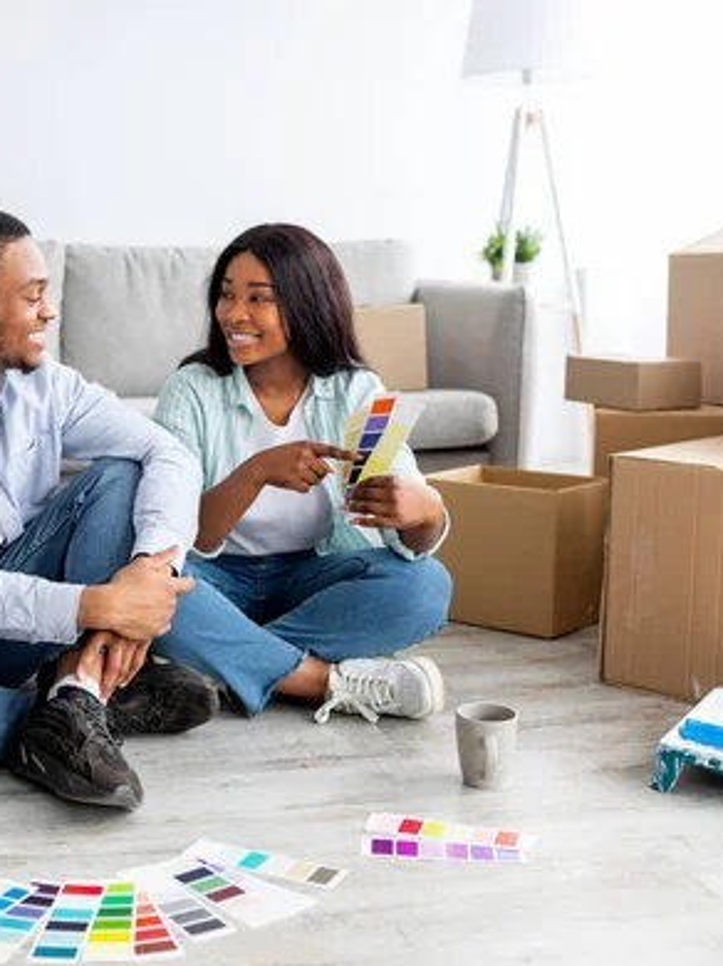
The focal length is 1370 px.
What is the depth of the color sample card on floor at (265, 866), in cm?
166.3
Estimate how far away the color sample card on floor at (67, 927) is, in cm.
151.1
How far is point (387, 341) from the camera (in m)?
3.670
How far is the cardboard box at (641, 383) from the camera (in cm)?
278.5
